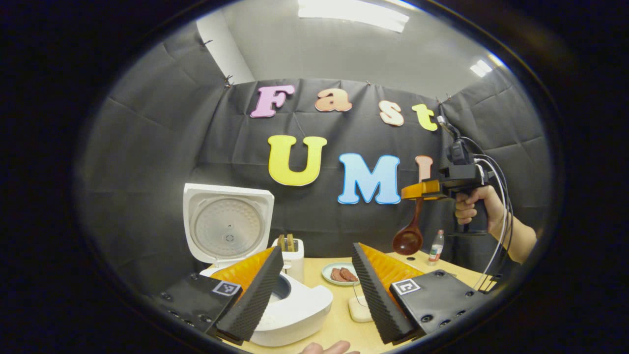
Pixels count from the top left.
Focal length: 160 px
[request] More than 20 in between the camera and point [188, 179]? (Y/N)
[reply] Y
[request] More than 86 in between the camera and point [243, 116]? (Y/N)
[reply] N
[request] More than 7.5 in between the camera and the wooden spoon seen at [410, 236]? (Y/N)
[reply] Y
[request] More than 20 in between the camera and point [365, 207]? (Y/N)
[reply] Y
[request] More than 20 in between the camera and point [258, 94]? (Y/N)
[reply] Y
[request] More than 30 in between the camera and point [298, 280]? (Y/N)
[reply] N
